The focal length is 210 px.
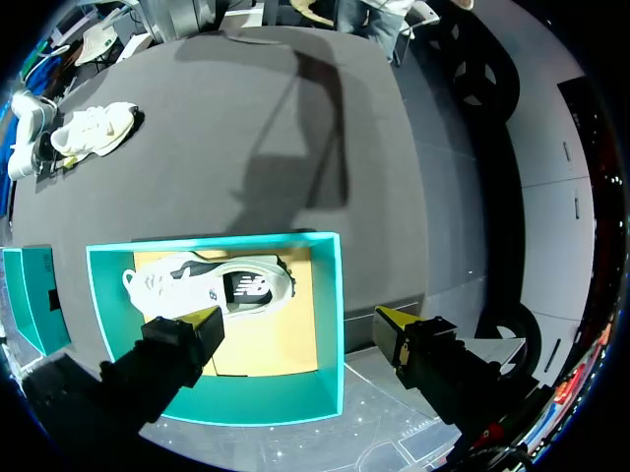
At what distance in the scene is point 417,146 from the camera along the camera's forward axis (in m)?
1.345

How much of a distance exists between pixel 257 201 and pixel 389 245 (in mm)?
278

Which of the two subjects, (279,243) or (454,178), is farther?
(454,178)

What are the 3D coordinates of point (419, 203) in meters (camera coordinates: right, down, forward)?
(0.262, -0.075, 0.435)

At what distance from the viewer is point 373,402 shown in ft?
1.304

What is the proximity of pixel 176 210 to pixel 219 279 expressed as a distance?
184 millimetres

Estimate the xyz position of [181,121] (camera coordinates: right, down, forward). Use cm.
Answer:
(-26.7, -24.0, 33.2)

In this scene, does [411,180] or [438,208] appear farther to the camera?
[438,208]

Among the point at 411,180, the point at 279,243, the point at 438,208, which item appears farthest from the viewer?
the point at 438,208

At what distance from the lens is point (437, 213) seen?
1361 millimetres

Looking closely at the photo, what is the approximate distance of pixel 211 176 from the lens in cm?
34.7

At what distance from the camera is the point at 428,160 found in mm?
1361

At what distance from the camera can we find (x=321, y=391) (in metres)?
0.300

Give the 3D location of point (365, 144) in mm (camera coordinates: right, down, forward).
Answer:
(124, -197, 408)

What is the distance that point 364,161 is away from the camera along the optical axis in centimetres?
40.7

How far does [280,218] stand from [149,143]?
1.115 feet

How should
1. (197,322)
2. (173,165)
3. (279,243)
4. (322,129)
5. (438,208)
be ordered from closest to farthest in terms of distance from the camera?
(197,322) → (279,243) → (173,165) → (322,129) → (438,208)

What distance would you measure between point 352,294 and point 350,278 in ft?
0.108

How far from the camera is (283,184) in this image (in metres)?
0.373

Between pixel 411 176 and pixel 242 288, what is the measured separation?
42.8 cm

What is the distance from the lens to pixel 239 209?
35.6 centimetres

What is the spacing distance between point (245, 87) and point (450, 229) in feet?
5.455
